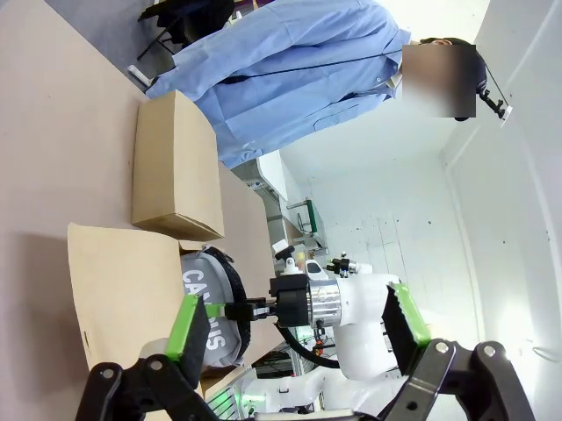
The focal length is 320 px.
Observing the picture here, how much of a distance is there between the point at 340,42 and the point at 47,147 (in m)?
0.73

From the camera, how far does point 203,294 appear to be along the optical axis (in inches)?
21.08

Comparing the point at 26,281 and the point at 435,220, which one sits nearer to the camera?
the point at 26,281

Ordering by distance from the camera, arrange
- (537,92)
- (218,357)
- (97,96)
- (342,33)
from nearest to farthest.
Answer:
(97,96) < (218,357) < (342,33) < (537,92)

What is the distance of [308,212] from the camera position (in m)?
2.28

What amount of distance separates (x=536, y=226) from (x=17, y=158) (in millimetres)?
2822

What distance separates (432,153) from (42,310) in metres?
4.10

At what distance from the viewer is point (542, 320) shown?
1.81 metres

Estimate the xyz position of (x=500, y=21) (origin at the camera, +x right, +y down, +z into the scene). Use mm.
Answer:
(1742, -1535, 1738)

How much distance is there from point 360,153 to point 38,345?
3.61m

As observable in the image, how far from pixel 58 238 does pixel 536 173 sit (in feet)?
8.83

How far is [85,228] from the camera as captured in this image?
0.931 feet

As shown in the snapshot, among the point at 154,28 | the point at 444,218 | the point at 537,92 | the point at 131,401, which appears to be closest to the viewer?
the point at 131,401

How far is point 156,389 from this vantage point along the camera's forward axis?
84mm

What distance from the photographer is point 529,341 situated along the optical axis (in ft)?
6.49

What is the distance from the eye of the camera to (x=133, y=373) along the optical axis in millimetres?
92

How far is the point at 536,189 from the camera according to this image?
187.3 cm

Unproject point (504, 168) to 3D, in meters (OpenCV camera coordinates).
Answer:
(1.975, -0.410, 2.310)

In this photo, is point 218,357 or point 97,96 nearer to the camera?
point 97,96

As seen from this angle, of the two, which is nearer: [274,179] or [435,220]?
[274,179]

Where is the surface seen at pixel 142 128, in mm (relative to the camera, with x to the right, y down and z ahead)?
(-245, -154, 514)

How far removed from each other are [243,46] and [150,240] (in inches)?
22.15

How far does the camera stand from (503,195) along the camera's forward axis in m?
2.38
